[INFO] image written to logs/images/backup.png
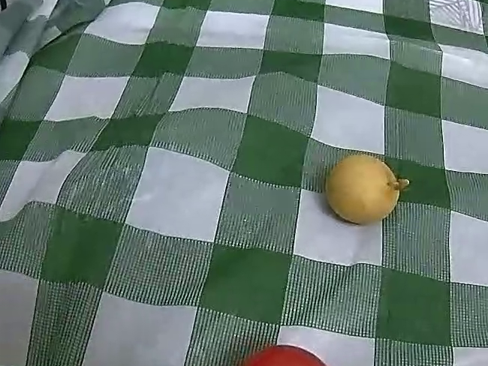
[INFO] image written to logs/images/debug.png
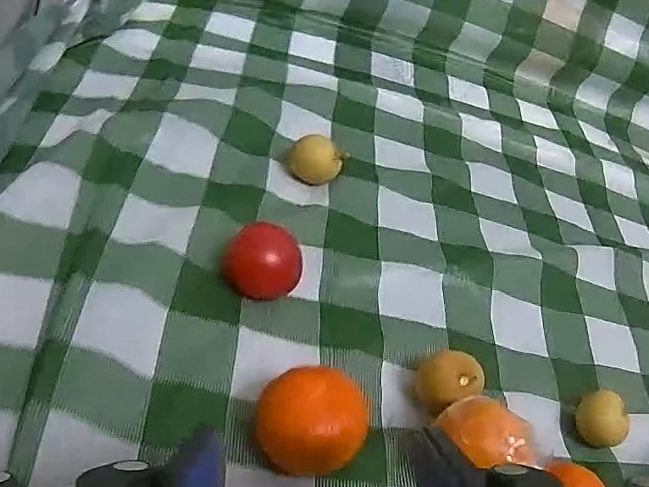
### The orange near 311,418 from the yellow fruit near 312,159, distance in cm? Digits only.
15.3

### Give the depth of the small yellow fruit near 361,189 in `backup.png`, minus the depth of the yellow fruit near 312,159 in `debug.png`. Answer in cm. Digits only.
-11.3

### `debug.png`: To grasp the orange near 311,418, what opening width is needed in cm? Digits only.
3.8

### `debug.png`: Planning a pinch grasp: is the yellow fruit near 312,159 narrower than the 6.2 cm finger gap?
Yes

